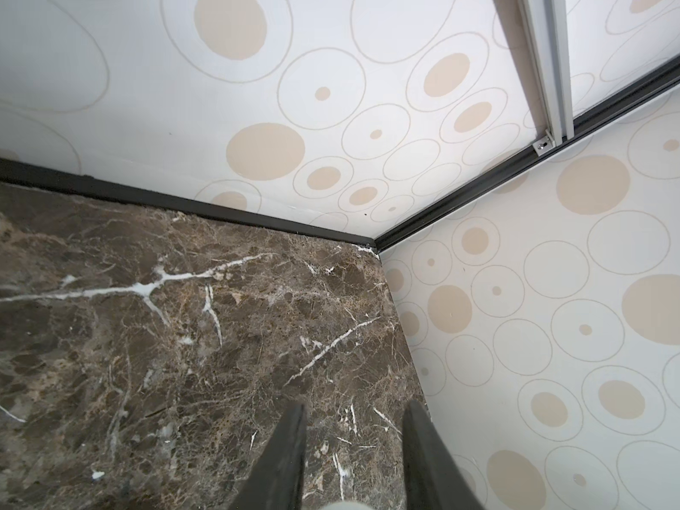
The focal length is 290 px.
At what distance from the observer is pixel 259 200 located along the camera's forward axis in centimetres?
47.9

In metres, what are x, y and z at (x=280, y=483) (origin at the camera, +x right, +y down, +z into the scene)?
(-0.013, 0.047, 0.064)

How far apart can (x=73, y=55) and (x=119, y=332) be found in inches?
8.77

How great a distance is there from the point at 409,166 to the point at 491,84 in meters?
0.168

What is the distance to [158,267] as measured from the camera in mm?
331

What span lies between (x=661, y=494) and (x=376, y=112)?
704 millimetres

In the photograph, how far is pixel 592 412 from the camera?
0.488 metres

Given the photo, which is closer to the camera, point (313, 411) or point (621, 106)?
point (313, 411)

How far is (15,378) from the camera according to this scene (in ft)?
0.744

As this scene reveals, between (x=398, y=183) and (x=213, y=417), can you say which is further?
(x=398, y=183)

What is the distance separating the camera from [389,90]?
0.353m

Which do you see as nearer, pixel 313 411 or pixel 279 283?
pixel 313 411

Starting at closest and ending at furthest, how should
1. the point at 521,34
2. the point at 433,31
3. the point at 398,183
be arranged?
the point at 433,31, the point at 521,34, the point at 398,183

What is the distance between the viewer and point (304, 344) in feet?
1.426

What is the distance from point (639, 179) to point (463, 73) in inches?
15.11

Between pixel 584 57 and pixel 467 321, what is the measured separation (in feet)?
1.552

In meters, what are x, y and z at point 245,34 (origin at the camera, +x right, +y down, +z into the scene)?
(-0.083, -0.183, 0.260)

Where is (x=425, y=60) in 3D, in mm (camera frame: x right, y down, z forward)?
(100, -209, 326)

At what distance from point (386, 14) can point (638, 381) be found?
635 millimetres

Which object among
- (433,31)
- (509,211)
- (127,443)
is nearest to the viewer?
(127,443)

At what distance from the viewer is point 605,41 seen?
36.4 cm

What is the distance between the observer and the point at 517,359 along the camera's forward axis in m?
0.568

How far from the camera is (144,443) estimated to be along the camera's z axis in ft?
0.862
